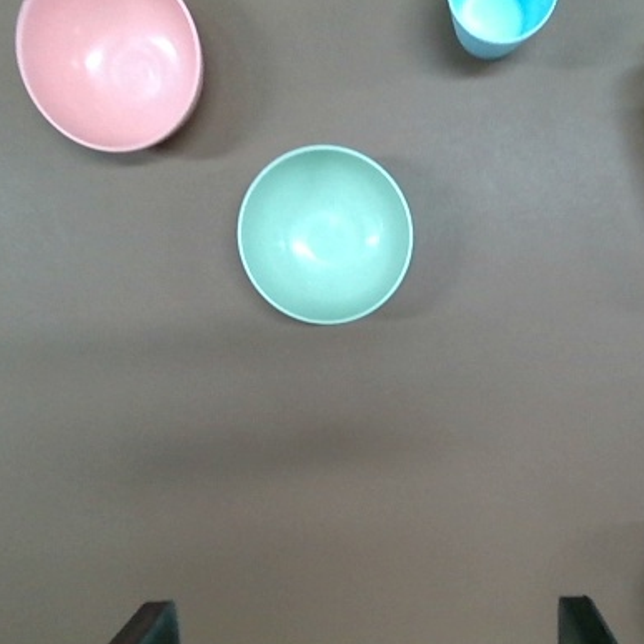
> How big is the sideways gap from the hand to the green bowl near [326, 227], and which way? Round it. Write numbers in words.
six centimetres to the left
> Using the camera on the wrist, should the hand be nudged up or down to point right at the green bowl?
up
> Can you tell how far the green bowl is from the camera? Round it. Write numbers in words.
fifty-three centimetres
